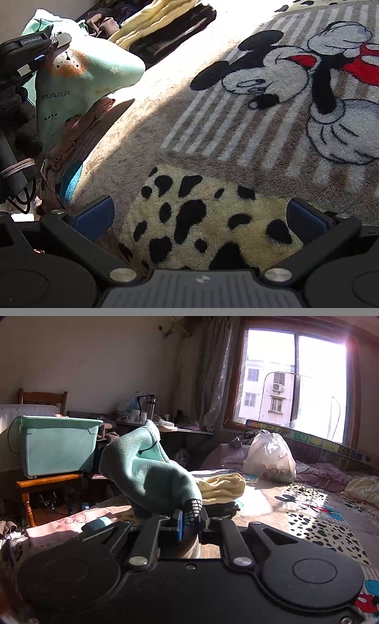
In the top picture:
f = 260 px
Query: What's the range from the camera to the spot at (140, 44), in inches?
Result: Approximately 21.4 inches.
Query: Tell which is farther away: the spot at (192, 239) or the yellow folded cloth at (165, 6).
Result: The yellow folded cloth at (165, 6).
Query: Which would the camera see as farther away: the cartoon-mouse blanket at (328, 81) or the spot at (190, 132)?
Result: The spot at (190, 132).
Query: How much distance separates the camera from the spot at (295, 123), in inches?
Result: Approximately 8.5 inches.
